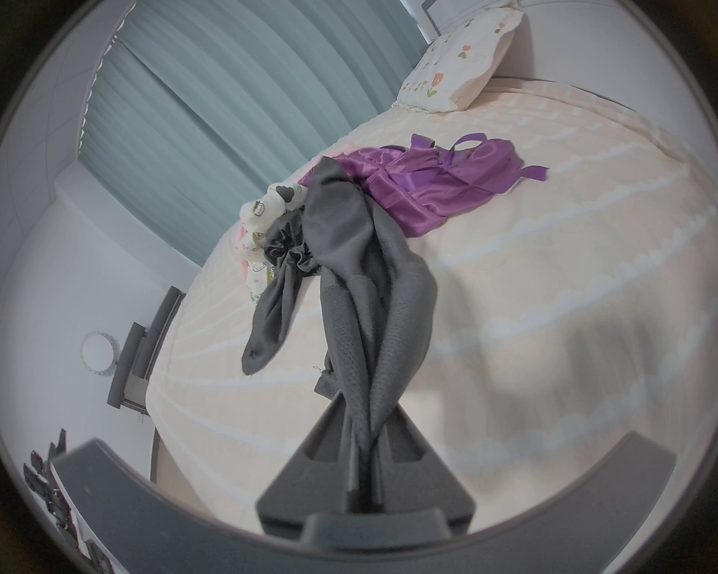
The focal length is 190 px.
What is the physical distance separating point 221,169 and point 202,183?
0.293m

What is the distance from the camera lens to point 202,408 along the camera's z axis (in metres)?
0.273

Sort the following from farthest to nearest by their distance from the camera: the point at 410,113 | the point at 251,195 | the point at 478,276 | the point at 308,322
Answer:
the point at 251,195
the point at 410,113
the point at 308,322
the point at 478,276

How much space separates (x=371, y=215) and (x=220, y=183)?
78.03 inches

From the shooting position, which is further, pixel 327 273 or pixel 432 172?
pixel 432 172

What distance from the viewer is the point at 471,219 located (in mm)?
177

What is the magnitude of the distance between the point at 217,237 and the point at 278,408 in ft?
8.039

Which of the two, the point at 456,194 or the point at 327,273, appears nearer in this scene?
the point at 327,273

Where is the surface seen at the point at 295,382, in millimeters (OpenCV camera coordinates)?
(-68, 103, 192)

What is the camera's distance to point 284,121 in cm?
105.2

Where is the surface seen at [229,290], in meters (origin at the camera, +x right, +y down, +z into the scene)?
(-0.369, 0.010, 0.490)

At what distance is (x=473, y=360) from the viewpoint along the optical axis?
116 millimetres

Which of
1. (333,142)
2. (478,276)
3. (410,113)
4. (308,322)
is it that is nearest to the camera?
(478,276)

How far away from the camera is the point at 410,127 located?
16.90 inches

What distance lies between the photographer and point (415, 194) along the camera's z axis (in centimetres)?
19.2

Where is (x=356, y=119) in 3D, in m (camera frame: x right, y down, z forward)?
(-0.010, -1.151, 1.069)

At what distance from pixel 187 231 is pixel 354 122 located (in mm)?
2219

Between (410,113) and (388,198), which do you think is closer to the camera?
(388,198)

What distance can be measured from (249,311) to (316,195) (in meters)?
0.270

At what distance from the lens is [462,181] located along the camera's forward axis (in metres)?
0.173

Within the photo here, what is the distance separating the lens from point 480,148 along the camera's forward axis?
0.170m

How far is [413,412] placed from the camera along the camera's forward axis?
120mm

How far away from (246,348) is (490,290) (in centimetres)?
31.6
